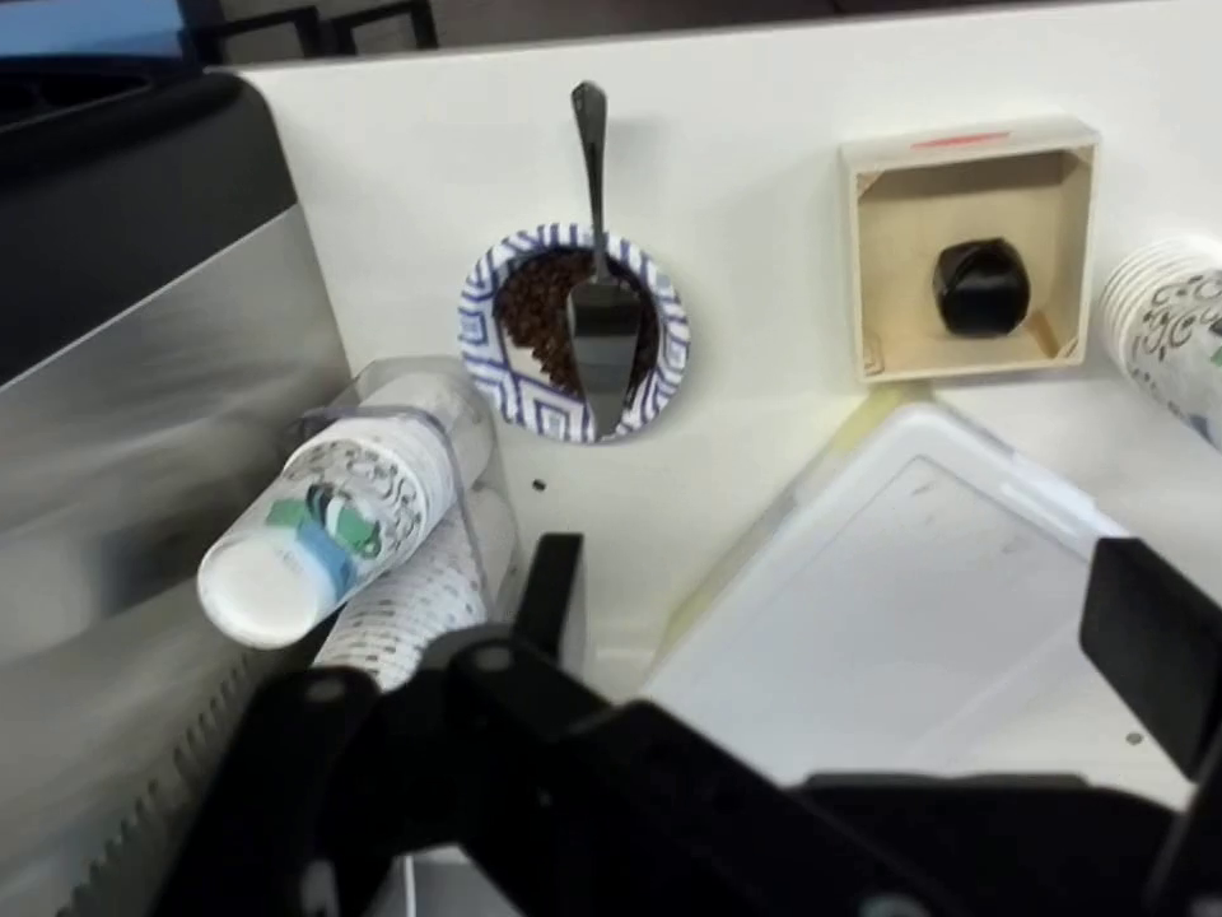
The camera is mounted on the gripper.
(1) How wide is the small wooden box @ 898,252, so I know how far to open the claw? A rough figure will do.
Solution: 14cm wide.
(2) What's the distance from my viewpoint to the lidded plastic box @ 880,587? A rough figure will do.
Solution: Its depth is about 60cm.
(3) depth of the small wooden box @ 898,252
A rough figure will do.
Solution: The depth is 61cm.
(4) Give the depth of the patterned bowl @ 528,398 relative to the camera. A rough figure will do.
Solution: Its depth is about 69cm.
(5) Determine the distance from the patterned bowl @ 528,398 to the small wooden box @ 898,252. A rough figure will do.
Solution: About 28cm.
